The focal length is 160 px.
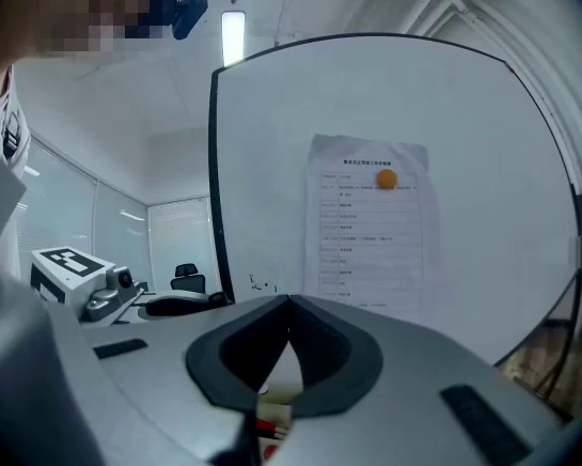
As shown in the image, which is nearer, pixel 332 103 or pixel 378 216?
pixel 378 216

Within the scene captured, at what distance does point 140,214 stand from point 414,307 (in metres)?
3.563

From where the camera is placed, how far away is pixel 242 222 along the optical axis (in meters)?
0.256

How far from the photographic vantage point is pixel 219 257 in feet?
0.860

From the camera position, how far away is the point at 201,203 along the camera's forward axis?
2723 millimetres

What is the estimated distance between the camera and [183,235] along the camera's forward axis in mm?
2591

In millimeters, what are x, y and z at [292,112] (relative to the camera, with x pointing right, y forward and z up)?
(3, 250, 219)

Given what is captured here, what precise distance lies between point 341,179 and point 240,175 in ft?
0.548

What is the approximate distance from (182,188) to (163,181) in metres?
0.442

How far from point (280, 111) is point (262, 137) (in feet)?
0.210

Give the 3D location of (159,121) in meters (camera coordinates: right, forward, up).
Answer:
(-2.406, 2.028, 1.993)

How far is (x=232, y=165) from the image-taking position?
266 millimetres

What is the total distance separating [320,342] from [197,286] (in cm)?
269.9

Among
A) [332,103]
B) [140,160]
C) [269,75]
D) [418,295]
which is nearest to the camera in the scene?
[418,295]

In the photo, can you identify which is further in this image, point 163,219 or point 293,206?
point 163,219

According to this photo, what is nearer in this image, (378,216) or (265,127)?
(378,216)

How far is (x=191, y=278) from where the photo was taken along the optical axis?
7.313 feet

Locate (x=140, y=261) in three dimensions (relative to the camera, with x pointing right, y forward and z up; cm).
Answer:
(-257.1, 215.6, -54.1)

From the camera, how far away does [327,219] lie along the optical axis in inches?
9.00

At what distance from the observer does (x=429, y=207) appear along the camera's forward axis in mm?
197

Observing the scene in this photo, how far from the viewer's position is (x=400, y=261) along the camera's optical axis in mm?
207

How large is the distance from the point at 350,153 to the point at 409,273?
0.198m

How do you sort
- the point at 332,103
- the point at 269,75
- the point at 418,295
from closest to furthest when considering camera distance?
the point at 418,295, the point at 332,103, the point at 269,75
